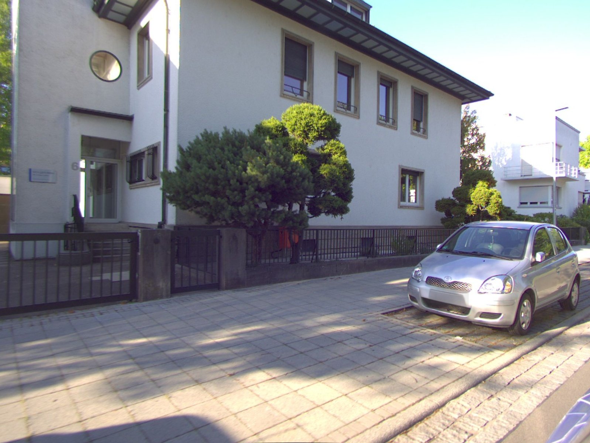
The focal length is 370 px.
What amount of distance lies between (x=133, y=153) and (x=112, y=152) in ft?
6.51

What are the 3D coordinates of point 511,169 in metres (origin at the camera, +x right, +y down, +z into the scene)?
(18.48, -4.27, 31.11)

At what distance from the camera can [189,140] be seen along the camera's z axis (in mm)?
8359

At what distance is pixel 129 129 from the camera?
12.3m

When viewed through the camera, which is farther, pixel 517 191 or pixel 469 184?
pixel 517 191

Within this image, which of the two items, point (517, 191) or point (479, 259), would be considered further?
point (517, 191)

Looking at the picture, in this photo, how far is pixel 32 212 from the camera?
10.8 metres

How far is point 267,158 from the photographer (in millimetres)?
7213

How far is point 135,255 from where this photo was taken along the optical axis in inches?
235

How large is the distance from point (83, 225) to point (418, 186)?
13.3 m

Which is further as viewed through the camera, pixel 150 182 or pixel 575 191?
pixel 575 191

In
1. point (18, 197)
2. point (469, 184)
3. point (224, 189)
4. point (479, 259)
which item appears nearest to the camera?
point (479, 259)

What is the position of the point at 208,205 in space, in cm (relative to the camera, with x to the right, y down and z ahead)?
(-173, -31, 727)

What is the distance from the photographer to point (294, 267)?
788cm

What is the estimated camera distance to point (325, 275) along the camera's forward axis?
8466 millimetres

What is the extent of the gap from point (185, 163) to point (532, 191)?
31258 millimetres

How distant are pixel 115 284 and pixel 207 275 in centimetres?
178

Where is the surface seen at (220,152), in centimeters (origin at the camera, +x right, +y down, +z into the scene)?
(-153, -137, 755)

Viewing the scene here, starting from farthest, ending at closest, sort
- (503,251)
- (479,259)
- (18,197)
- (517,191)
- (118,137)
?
1. (517,191)
2. (118,137)
3. (18,197)
4. (503,251)
5. (479,259)

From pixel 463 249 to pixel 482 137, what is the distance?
77.1 feet

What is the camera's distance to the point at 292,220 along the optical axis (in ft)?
25.7

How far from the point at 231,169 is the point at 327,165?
2.37 meters

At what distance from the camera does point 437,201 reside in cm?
1658
